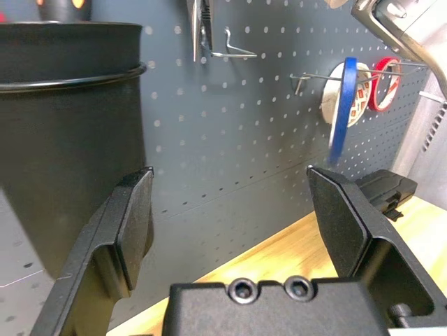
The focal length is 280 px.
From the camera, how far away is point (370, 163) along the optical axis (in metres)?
0.588

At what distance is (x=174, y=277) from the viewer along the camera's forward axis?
341 mm

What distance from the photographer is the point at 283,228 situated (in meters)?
0.470

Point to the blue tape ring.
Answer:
(340, 112)

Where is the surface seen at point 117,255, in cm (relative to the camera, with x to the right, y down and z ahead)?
(-3.0, 2.4, 7.8)

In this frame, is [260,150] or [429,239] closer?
[260,150]

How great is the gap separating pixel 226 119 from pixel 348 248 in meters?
0.213

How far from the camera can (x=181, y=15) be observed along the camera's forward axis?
0.709ft

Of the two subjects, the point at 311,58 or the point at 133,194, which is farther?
the point at 311,58

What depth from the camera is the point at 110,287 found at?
82mm

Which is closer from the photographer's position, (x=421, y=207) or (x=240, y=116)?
(x=240, y=116)

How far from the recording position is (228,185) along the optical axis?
0.334 metres

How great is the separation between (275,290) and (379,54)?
0.487m

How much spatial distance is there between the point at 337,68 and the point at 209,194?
244 millimetres

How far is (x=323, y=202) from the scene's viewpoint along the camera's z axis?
118mm

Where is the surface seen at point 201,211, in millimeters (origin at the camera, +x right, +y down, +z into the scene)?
(-25, 49, 323)

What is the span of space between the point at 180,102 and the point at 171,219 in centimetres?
12.4

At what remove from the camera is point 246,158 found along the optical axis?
13.15 inches
